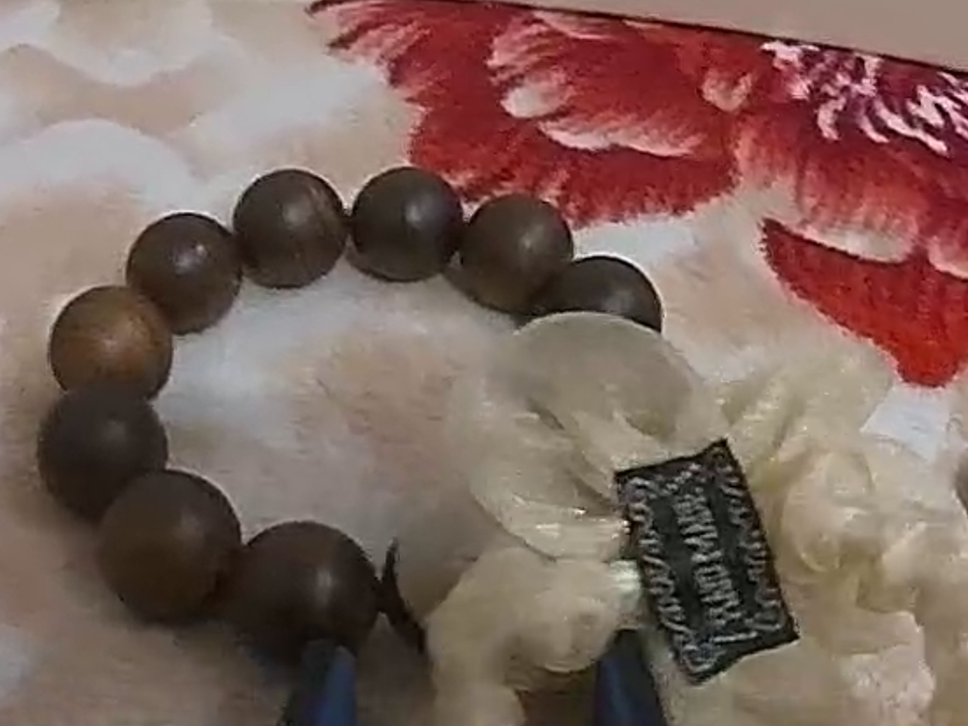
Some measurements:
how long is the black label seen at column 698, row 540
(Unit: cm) approximately 2.4 centimeters
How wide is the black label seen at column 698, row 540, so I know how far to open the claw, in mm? approximately 15 millimeters
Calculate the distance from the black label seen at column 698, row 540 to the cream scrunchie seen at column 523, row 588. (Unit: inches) approximately 0.8 inches
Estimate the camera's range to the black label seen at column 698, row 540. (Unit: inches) approximately 4.7 inches
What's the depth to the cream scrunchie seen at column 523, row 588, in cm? approximately 11.6 centimeters
